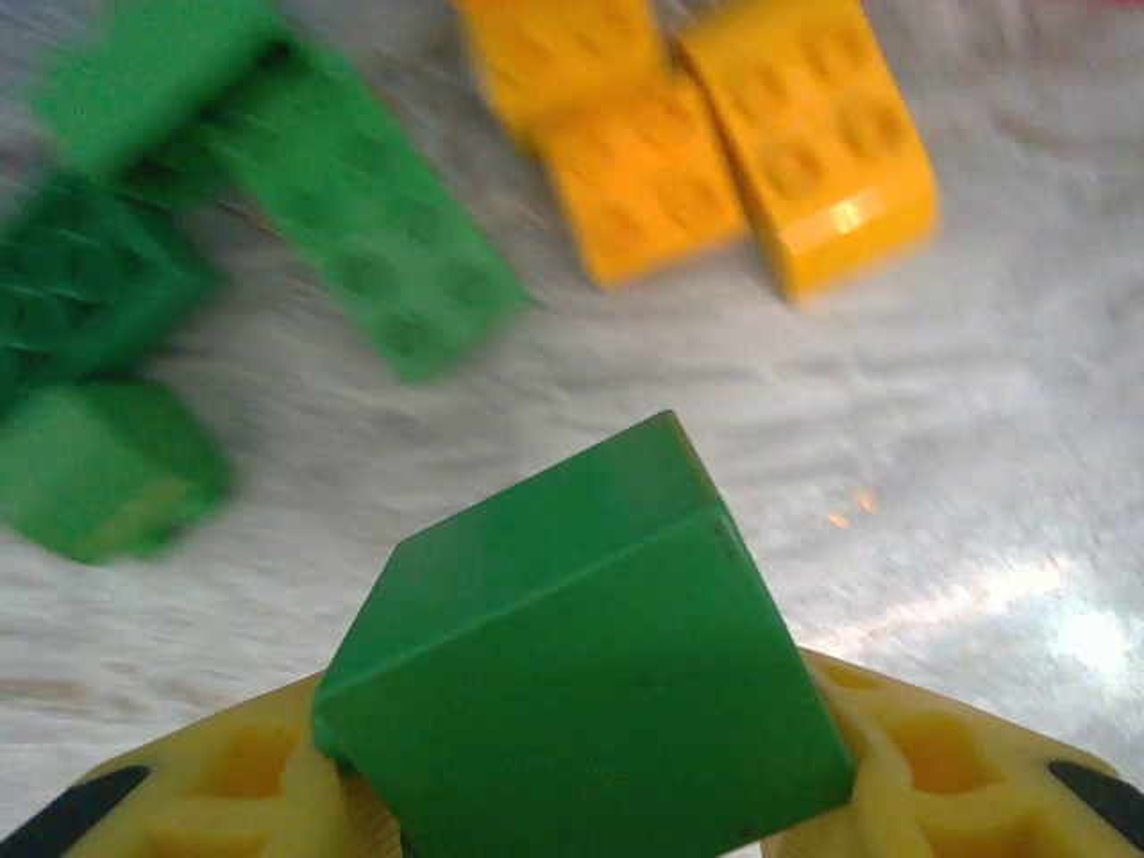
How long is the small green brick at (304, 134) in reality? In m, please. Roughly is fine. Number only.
0.07

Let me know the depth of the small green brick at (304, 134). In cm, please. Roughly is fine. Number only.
14

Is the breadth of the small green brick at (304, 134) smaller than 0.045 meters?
yep

